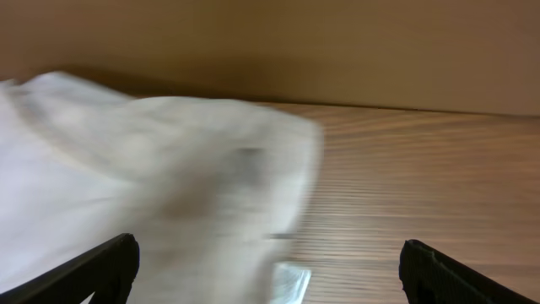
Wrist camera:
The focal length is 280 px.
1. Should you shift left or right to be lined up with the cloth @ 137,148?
left
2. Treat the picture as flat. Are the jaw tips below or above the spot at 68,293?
above
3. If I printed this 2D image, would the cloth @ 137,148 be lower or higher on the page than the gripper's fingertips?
higher
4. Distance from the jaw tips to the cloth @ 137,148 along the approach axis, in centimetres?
approx. 9.5cm
